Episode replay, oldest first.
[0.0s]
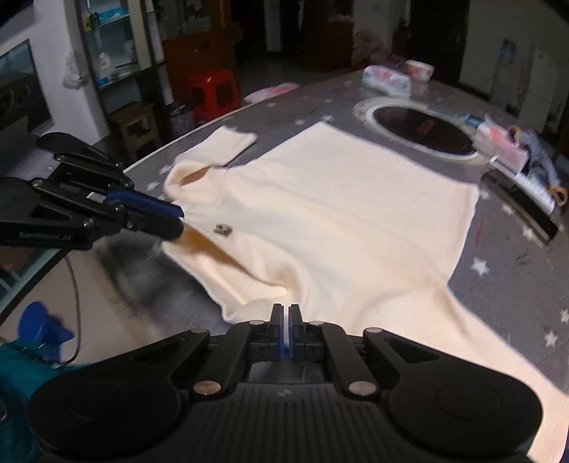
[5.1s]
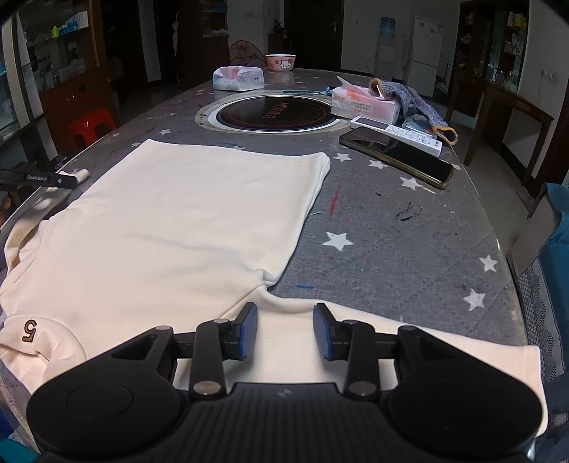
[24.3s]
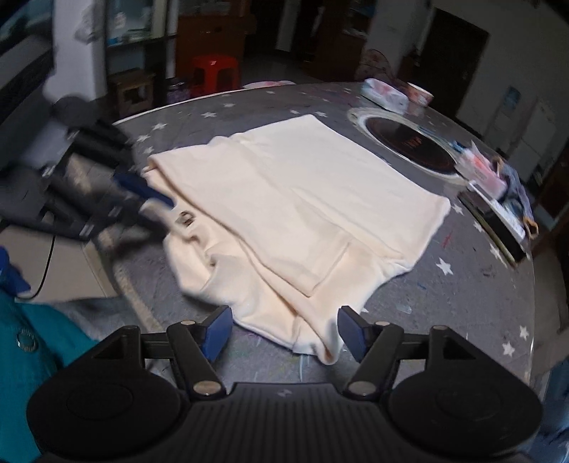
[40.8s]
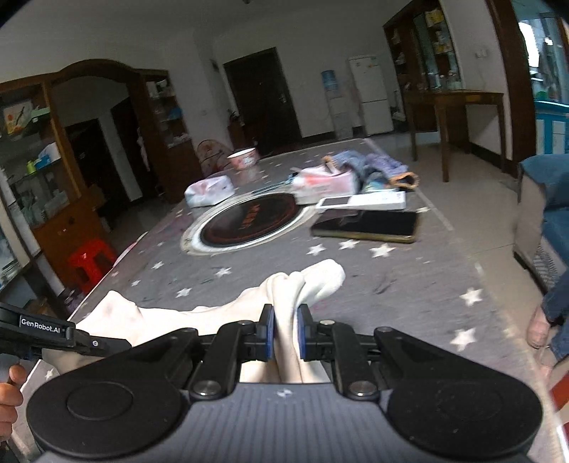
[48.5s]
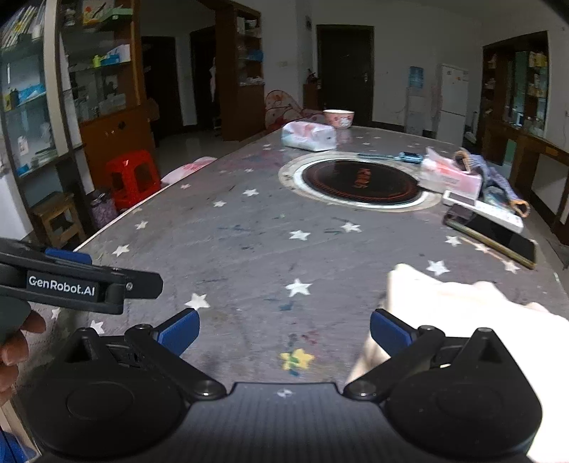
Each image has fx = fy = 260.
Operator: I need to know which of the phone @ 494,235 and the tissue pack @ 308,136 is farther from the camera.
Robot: The tissue pack lies farther out.
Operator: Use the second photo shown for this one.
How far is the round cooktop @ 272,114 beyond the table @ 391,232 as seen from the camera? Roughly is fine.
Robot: by 22cm
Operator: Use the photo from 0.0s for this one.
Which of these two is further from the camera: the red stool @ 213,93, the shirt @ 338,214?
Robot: The red stool lies farther out.
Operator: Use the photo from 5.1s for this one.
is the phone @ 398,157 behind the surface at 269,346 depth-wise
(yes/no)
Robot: Yes
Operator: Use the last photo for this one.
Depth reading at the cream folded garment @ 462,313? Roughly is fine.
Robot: It's roughly 18cm from the lens.
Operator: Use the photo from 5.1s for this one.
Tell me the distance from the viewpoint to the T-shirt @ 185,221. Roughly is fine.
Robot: That's 23cm.
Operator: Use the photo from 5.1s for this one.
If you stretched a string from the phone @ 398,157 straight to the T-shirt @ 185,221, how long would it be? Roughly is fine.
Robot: My estimate is 27cm.
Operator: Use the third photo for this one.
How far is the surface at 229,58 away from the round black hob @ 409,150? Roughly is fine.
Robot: Around 182cm, point to point.
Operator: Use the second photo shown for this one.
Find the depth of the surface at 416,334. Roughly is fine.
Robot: Roughly 8cm.
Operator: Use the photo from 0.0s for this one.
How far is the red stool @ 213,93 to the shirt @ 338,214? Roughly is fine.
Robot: roughly 184cm
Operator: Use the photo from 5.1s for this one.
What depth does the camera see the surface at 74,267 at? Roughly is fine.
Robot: It's roughly 18cm from the lens.
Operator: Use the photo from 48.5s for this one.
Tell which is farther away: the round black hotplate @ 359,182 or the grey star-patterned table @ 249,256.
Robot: That's the round black hotplate.
